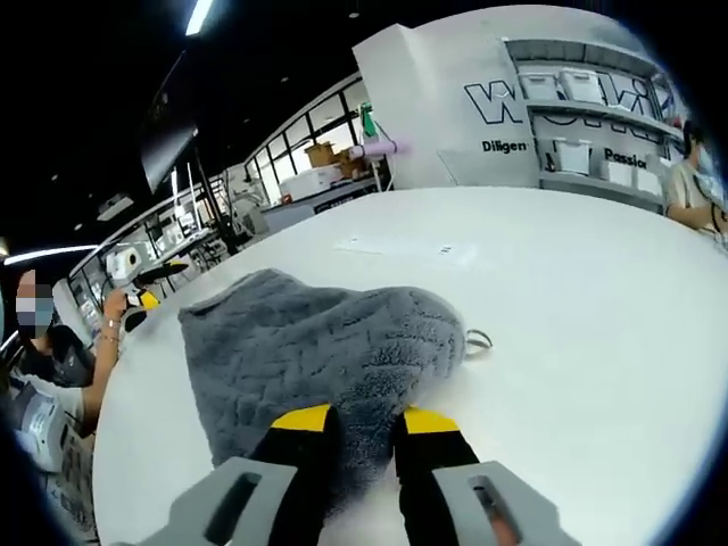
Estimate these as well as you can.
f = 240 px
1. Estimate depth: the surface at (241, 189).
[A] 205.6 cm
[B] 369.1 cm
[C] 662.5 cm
[B] 369.1 cm
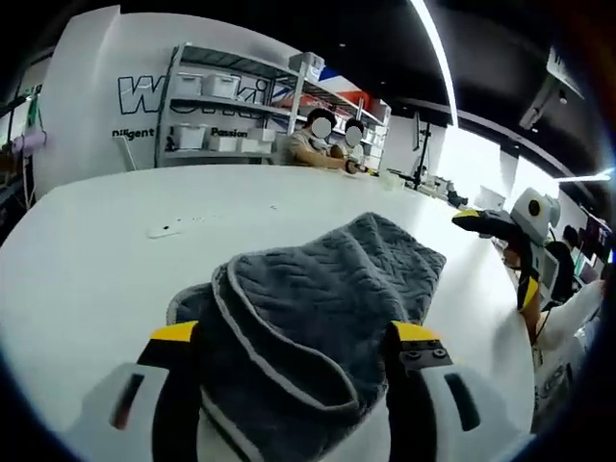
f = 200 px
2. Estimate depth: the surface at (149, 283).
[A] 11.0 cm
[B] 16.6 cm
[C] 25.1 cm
[B] 16.6 cm
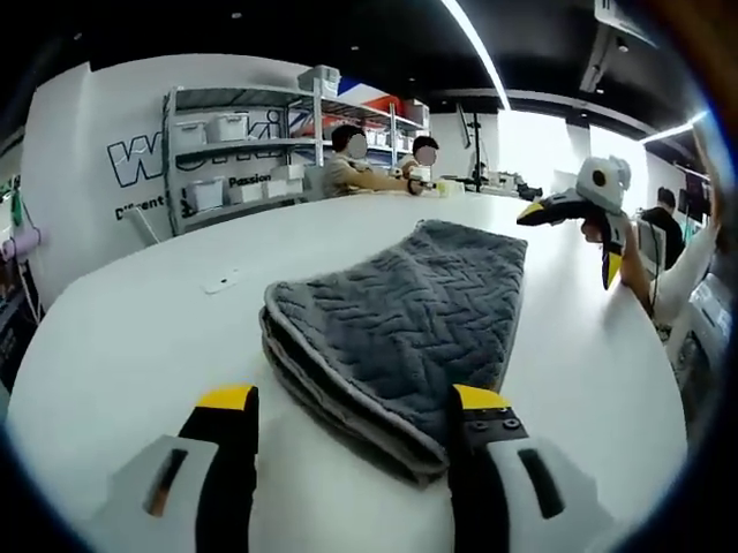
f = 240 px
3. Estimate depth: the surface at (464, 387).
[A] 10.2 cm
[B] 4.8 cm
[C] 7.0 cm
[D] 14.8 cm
[A] 10.2 cm
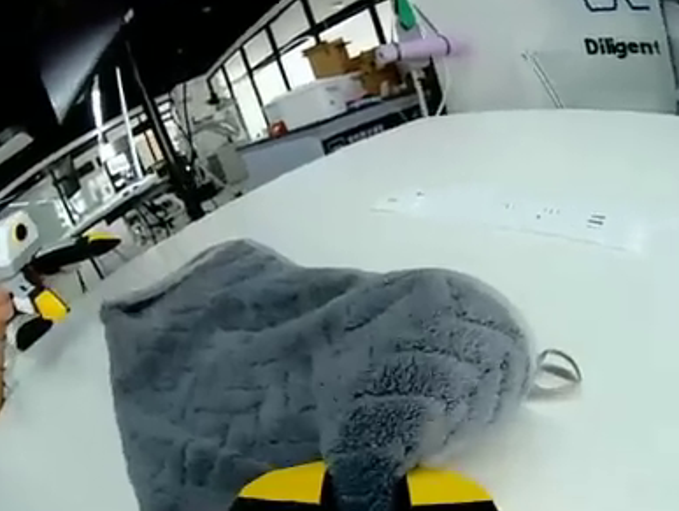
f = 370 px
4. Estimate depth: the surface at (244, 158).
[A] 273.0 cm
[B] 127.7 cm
[A] 273.0 cm
